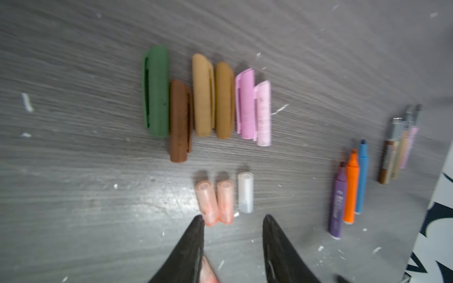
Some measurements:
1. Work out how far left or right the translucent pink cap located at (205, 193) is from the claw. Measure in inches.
Left: 0.9 in.
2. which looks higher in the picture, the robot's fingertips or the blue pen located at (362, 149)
The blue pen located at (362, 149).
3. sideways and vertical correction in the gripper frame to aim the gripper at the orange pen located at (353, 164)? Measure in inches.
Right: 7.3 in, then down: 2.2 in.
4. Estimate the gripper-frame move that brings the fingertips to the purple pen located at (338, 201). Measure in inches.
Right: 6.4 in, then down: 4.1 in, then forward: 4.3 in.
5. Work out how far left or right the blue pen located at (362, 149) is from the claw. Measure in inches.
Right: 8.0 in.
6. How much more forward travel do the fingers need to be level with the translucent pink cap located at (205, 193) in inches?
Approximately 1.6 in.
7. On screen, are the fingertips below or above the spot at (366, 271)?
Above.
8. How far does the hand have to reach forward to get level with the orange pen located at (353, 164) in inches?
Approximately 5.2 in.
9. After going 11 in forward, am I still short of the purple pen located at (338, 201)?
No.
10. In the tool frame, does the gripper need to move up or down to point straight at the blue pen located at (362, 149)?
Down.
